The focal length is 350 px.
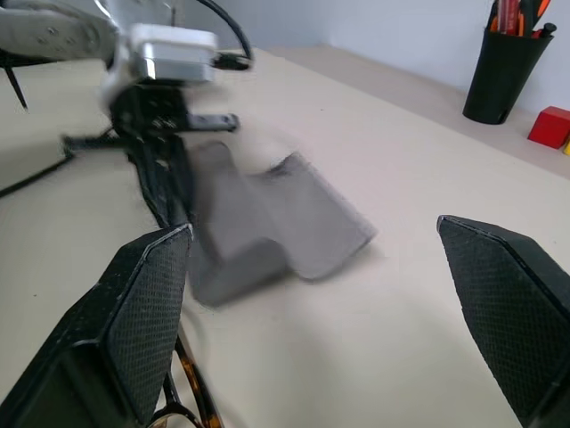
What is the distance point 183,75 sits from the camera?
0.639 ft

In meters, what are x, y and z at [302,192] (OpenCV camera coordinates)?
(0.018, -0.020, 0.311)

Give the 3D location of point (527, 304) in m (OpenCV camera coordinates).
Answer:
(0.046, 0.017, 0.065)

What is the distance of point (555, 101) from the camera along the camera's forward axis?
52.2 cm

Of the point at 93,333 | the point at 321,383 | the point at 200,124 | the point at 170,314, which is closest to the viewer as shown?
the point at 93,333

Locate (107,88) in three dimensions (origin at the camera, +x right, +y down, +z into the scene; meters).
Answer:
(-0.124, -0.089, 0.247)

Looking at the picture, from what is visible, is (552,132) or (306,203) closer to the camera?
(306,203)

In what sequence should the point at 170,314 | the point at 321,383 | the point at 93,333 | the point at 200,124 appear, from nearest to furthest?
the point at 93,333 < the point at 170,314 < the point at 321,383 < the point at 200,124

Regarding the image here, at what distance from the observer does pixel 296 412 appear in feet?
0.54

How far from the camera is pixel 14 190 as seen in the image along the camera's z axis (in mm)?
298

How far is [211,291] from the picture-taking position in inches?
8.48

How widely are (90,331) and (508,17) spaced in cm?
55.3

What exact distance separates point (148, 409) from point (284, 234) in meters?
0.20

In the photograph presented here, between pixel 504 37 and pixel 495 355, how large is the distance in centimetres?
50.1

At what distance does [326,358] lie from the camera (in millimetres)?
187

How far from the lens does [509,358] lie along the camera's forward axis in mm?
71

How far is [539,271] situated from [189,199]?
20.0 cm

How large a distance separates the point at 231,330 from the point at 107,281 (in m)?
0.14

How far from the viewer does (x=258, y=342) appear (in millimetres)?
194

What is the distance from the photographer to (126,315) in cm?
6.2

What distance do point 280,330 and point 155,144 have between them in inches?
5.82

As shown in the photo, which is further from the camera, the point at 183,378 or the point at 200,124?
the point at 200,124

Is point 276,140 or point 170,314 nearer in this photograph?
point 170,314
